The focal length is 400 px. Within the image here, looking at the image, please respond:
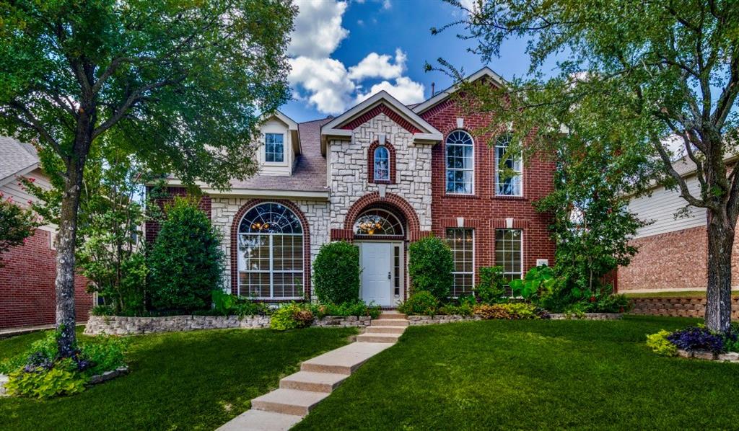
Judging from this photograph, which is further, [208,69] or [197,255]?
[197,255]

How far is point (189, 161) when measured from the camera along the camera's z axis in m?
9.00

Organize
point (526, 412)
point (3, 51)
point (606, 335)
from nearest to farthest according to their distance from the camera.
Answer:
point (526, 412), point (3, 51), point (606, 335)

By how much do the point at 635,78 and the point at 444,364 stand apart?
5549 mm

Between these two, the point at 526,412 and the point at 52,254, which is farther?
the point at 52,254

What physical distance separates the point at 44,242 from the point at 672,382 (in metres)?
16.9

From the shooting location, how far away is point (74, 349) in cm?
652

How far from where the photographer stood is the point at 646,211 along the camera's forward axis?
17125mm

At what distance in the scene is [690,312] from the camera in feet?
39.1

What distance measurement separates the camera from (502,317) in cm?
1017

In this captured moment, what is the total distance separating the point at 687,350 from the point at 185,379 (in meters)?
8.21

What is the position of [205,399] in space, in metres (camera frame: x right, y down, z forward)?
(-2.30, 2.58, 5.59)

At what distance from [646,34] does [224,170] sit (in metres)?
8.39

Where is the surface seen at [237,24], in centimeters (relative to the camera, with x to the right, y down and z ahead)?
(-238, -346, 720)

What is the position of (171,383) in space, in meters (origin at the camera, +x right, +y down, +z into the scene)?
(-3.06, 2.61, 6.16)

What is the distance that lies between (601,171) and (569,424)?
8549 millimetres

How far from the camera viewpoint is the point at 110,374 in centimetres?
654

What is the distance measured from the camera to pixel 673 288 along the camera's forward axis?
50.9 feet

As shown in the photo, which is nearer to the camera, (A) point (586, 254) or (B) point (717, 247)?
(B) point (717, 247)

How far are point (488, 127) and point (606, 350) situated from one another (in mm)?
4852

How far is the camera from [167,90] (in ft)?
25.2

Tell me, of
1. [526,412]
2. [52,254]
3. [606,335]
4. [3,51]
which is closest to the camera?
[526,412]

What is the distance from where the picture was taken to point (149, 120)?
8.55 metres
